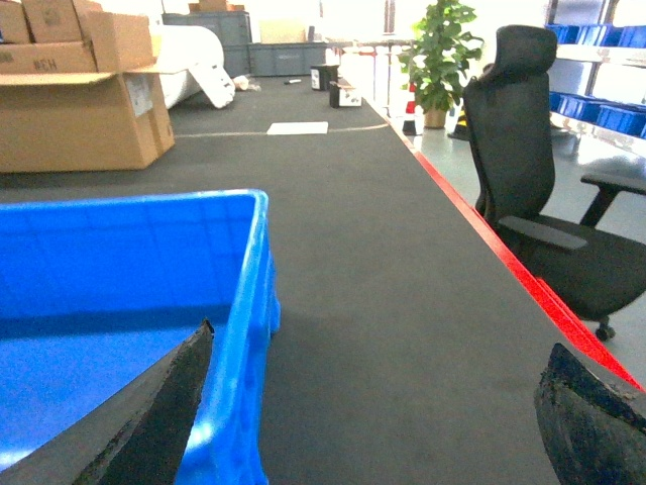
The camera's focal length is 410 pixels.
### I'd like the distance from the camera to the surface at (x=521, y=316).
533 mm.

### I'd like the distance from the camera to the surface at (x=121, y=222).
469 mm.

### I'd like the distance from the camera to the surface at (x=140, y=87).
1081 mm.

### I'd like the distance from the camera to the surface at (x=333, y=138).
1313 mm.

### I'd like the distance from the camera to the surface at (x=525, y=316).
532 mm.

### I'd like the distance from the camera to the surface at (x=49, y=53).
983 mm.

